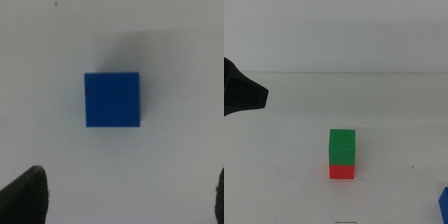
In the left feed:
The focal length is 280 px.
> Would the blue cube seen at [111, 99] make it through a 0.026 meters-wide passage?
nope
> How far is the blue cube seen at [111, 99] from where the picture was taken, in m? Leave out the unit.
0.263
